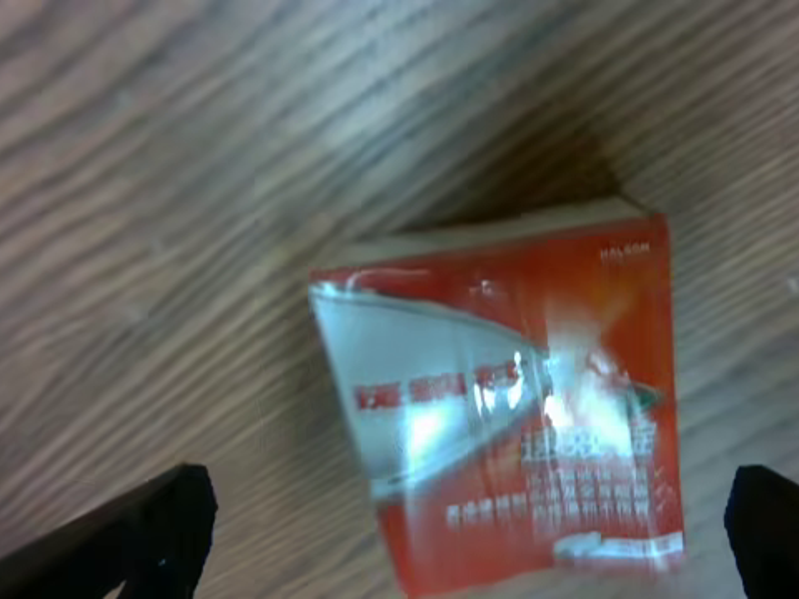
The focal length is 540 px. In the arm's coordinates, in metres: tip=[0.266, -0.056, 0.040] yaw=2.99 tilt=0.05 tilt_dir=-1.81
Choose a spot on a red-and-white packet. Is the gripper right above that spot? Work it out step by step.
Red-and-white packet: pixel (498, 338)
Going straight down, the gripper lands at: (462, 421)
Error right in the image ~ 0.007 m
Error up in the image ~ 0.019 m
Image right, in the arm's axes = (cos(yaw), sin(yaw)) = (cos(2.99), sin(2.99)) = (-0.989, 0.151)
Image up, in the arm's axes = (-sin(yaw), cos(yaw)) = (-0.151, -0.989)
Move = error right * image right + error up * image up = 0.007 * (-0.989, 0.151) + 0.019 * (-0.151, -0.989) = (-0.010, -0.018) m
New position = tip + move = (0.266, -0.056) + (-0.010, -0.018) = (0.256, -0.074) m
Length of the move = sqrt((-0.010)**2 + (-0.018)**2) = 0.021 m
Lined up (within 0.02 m)? 0.021 >= 0.02, so no
